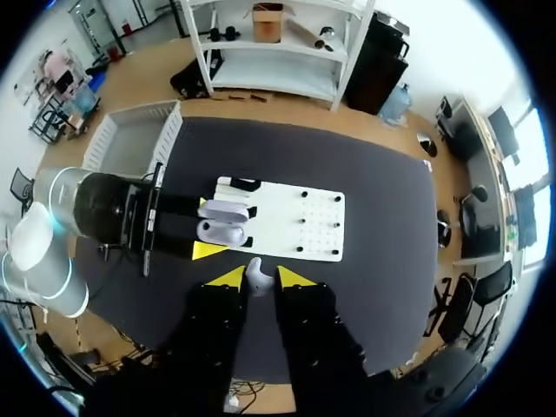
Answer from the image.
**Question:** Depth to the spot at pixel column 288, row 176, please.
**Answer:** 41.9 cm.

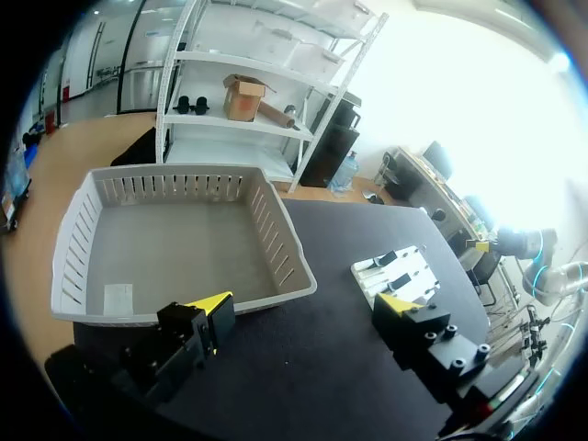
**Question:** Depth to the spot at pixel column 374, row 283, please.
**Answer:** 35.1 cm.

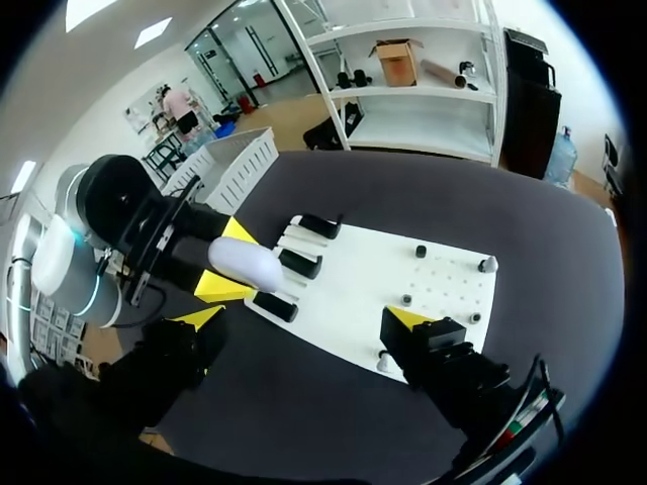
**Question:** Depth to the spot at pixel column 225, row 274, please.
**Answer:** 12.9 cm.

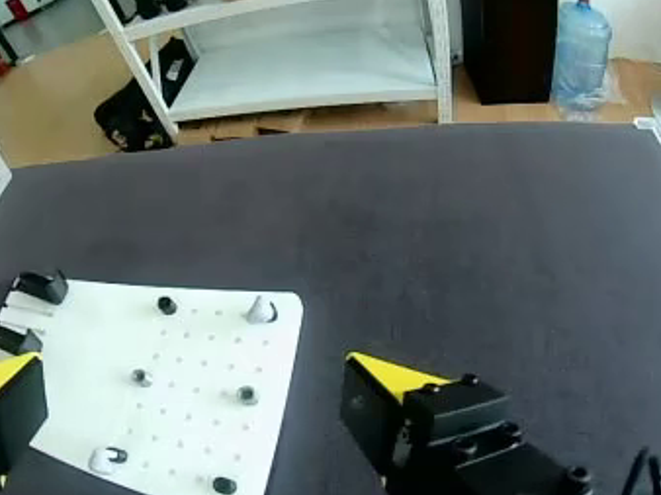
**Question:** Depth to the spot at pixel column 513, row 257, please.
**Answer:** 29.1 cm.

